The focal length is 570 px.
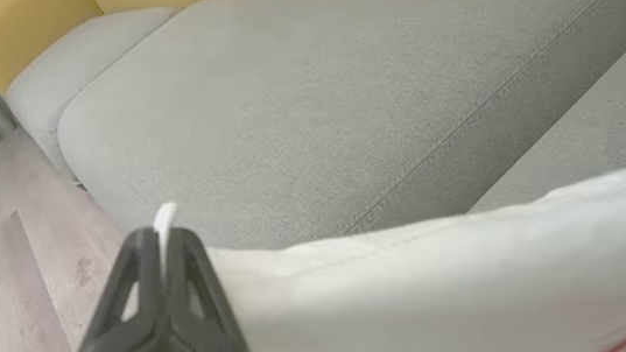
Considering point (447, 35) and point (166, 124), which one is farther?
point (166, 124)

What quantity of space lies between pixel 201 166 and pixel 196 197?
54 mm

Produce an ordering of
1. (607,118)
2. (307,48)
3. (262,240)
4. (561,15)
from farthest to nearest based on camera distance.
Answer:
(307,48) → (561,15) → (262,240) → (607,118)

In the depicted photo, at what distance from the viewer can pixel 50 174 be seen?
2.130 metres

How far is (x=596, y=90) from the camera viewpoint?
1.605 feet

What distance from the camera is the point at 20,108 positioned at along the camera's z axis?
1.886 m

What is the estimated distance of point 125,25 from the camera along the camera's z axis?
1.757 metres

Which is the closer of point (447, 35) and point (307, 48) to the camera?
point (447, 35)

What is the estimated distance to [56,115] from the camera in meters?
1.422

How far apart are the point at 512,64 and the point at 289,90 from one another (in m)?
0.237

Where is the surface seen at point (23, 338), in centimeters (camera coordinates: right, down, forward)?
(-70.1, 40.4, 126.9)

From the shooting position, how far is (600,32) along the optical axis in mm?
614

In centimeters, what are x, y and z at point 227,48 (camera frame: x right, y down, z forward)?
(-13.9, -21.0, 93.7)

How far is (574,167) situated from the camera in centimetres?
41.1

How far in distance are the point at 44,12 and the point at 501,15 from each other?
2.228 meters

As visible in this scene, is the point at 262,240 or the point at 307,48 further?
the point at 307,48

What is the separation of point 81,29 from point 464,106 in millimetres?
1973

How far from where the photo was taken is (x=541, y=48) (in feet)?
1.957

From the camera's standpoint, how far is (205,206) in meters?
0.625

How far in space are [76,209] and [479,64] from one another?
4.787 feet

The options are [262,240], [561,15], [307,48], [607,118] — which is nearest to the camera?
[607,118]

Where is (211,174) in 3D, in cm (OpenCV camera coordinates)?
(-11.7, -0.3, 66.0)

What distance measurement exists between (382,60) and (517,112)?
0.497 ft
